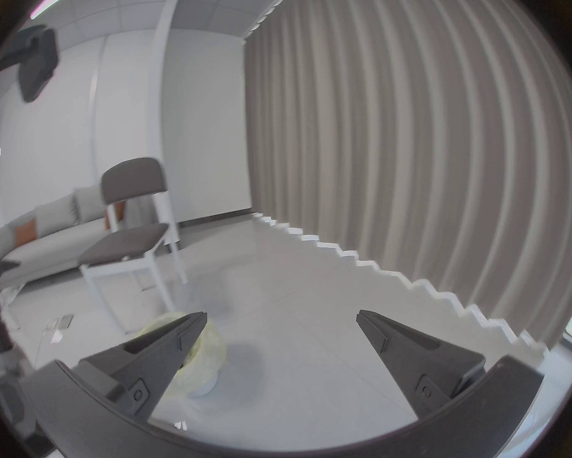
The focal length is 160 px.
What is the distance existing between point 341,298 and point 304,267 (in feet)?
1.101

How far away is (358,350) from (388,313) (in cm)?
26.2

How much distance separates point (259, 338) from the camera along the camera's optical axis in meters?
0.588

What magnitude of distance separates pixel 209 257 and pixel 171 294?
16.75 inches

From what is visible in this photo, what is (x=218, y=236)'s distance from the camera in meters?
1.541

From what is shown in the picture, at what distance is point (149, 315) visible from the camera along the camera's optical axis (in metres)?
0.636

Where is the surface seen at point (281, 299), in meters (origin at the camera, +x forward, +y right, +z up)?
(0.791, -0.021, -0.358)

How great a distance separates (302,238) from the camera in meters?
1.447

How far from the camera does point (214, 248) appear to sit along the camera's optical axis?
4.344ft

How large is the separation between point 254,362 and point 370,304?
596 mm

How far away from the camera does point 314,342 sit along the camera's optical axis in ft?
1.841

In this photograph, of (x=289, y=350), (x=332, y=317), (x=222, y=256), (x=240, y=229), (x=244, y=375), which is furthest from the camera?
(x=240, y=229)

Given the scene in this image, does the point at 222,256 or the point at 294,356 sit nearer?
the point at 294,356

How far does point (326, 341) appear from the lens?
22.22 inches

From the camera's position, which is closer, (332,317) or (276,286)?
(332,317)

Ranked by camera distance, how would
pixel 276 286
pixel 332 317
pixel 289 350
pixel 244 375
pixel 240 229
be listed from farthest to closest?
pixel 240 229 → pixel 276 286 → pixel 332 317 → pixel 289 350 → pixel 244 375

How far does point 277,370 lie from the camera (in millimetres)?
460

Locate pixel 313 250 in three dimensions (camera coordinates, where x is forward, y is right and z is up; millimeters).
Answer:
(1247, 214, -163)

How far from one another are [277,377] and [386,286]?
0.738 meters

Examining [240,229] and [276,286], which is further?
[240,229]

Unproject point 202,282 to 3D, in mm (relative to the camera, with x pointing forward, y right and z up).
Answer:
(914, -517, -329)

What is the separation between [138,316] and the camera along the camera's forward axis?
0.613 meters

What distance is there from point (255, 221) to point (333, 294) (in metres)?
1.355
